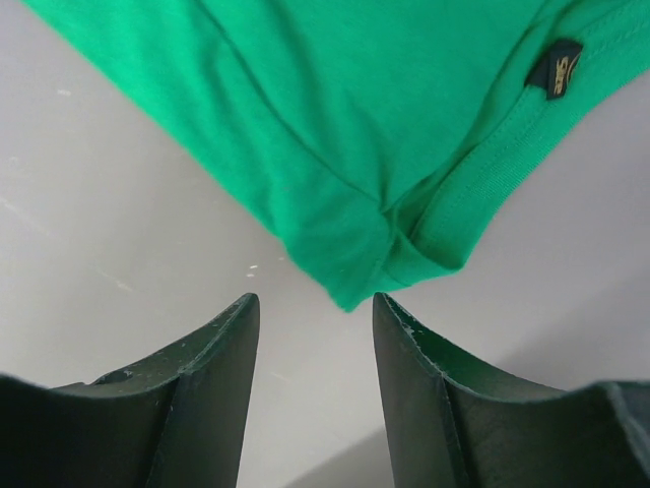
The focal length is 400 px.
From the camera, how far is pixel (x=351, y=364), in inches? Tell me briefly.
Depth: 8.5 inches.
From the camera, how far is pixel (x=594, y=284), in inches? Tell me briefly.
Depth: 6.9 inches.
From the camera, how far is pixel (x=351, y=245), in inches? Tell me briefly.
Depth: 6.9 inches.
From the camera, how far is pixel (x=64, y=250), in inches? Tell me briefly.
Depth: 8.0 inches.
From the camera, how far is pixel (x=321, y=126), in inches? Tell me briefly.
Depth: 6.0 inches.
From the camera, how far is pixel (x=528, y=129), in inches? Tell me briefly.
Depth: 5.8 inches.
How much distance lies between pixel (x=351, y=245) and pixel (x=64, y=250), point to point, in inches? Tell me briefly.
It's about 5.9 inches.
